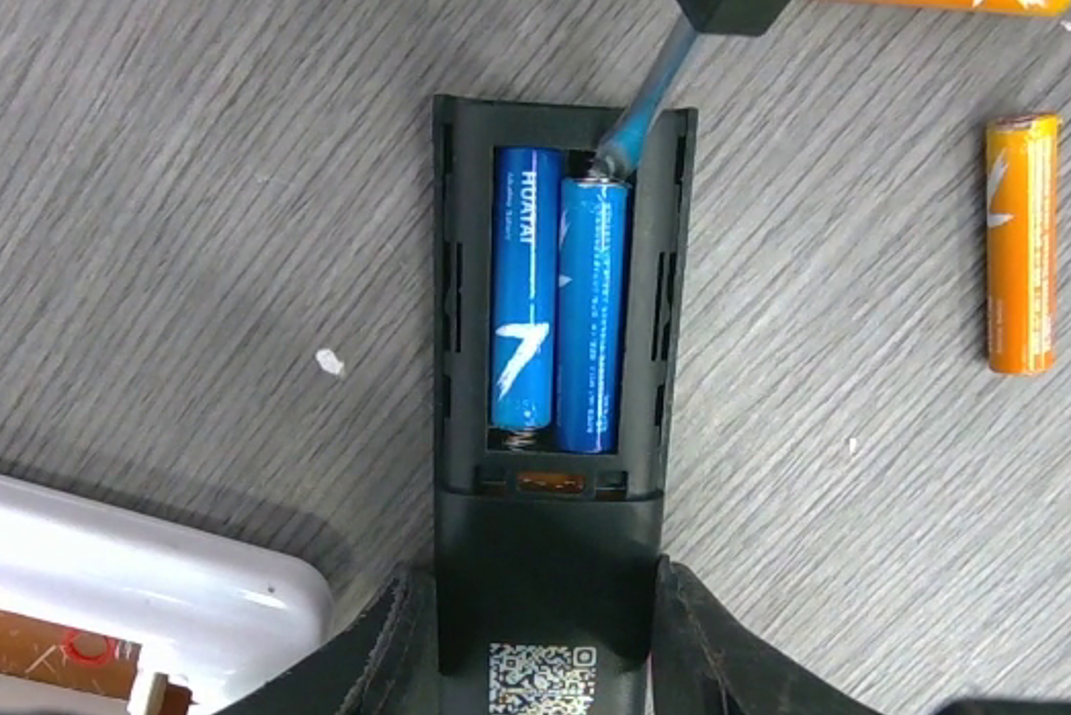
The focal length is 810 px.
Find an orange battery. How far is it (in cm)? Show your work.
Location: (1022, 152)
Edges: (1022, 117), (1022, 373)
Span in the image = 373 − 117 = 256 px
Real span ≈ 4.2 cm
Depth = focal length × real span / span in the image = 810 × 4.2 / 256 = 13.3 cm
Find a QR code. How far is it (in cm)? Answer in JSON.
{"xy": [539, 685], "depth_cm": 14.2}
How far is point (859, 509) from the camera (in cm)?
15.8
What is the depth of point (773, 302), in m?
0.141
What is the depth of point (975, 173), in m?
0.137
